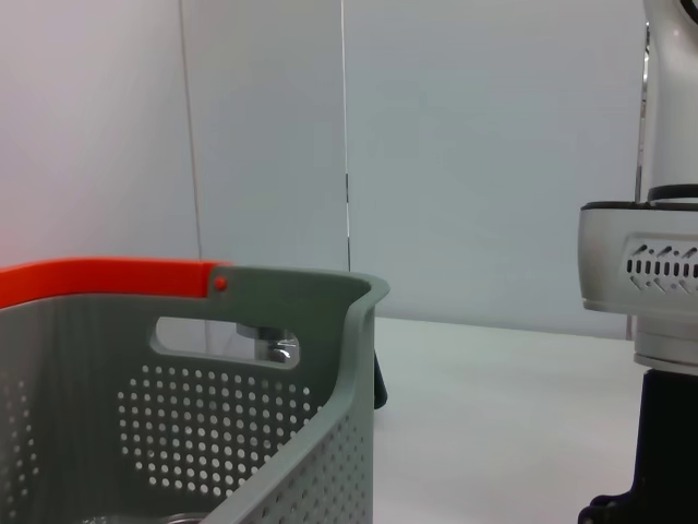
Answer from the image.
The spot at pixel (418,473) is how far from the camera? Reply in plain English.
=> In camera coordinates, the spot at pixel (418,473) has a depth of 53.2 cm.
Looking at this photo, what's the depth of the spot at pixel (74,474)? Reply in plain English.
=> Measured from the camera, the spot at pixel (74,474) is 45.5 cm away.
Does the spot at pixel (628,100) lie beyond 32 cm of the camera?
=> Yes
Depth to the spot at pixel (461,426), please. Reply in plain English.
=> The distance between the lens and the spot at pixel (461,426) is 61.2 cm.
